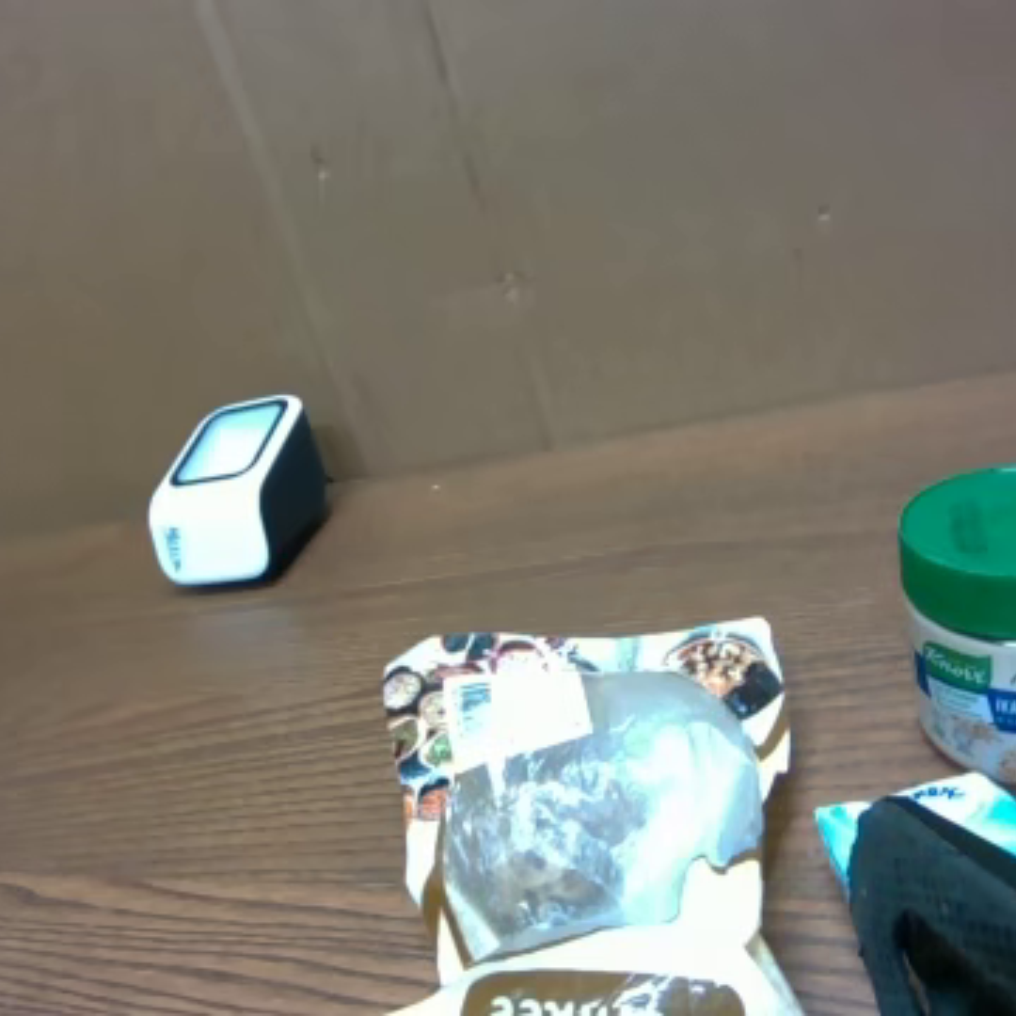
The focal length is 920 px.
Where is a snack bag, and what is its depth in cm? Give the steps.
Pixel: (582, 774)
Opposite edges: (406, 834), (761, 816)
Size in the image = √((761 − 406)² + (834 − 816)²) = 355 px
Actual size ≈ 11.5 cm
Depth = focal length × actual size ÷ size in the image = 920 × 11.5 ÷ 355 = 29.8 cm
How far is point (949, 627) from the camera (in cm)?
27.7
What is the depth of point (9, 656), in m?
0.628
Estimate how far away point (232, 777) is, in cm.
42.8
